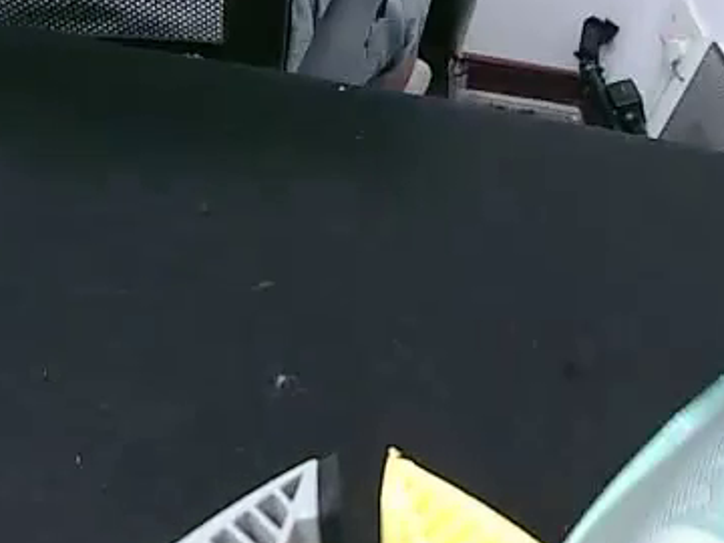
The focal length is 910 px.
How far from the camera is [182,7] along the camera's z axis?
66.9 cm

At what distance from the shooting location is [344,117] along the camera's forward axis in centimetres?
45.3

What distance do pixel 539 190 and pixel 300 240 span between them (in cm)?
12.5

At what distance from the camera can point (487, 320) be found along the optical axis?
14.58 inches

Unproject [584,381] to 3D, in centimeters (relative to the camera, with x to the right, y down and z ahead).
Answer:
(8.7, 4.3, 35.4)

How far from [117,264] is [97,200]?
38mm

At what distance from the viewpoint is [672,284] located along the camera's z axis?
1.333 feet

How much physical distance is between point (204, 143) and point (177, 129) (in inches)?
0.58

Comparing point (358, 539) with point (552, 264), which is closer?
point (358, 539)

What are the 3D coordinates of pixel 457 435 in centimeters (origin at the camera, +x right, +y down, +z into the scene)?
(3.5, 5.9, 32.6)

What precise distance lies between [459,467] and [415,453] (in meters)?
0.016

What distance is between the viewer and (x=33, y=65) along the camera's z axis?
1.443ft

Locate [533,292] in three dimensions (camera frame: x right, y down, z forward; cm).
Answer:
(7.3, 0.9, 38.7)

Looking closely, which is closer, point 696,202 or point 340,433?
point 340,433

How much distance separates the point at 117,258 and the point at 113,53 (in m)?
0.141

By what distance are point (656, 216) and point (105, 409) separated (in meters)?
0.273

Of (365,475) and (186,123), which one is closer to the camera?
(365,475)

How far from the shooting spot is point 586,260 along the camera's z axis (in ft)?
1.336

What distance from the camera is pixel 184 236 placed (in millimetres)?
376

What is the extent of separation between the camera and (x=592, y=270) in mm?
403

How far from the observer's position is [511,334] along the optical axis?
366 millimetres
